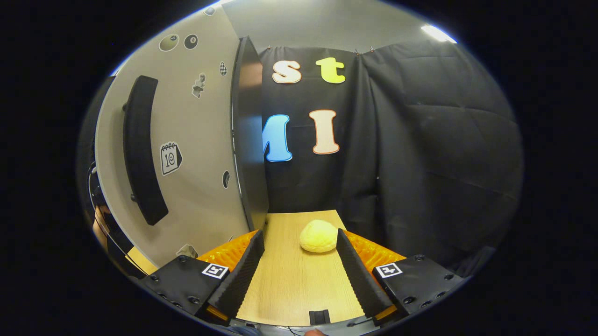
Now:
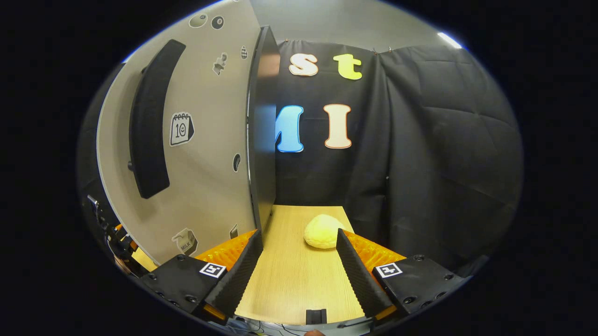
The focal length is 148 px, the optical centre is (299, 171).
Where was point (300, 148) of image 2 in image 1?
[289, 157]
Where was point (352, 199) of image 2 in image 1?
[344, 202]
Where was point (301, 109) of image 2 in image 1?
[287, 117]
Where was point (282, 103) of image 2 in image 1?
[268, 113]
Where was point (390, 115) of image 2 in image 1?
[376, 116]
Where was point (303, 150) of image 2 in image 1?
[292, 158]
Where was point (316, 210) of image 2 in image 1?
[309, 215]
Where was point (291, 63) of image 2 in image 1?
[274, 71]
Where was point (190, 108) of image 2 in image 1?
[175, 136]
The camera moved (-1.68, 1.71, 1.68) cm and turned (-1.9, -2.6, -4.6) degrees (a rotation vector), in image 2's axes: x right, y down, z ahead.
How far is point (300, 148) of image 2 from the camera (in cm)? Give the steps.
Match in image 1: (289, 157)
Lens distortion: small
With the camera's turn undone = (289, 157) rotated by (1.9, 2.6, 4.6) degrees = (297, 152)
Disparity in y = 152 - 148 = 4 px, too small to triangulate
Depth by eye ~ 80.3 cm
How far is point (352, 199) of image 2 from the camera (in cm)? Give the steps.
Match in image 1: (344, 202)
Lens distortion: too large to triangulate
Depth by eye ~ 87.0 cm
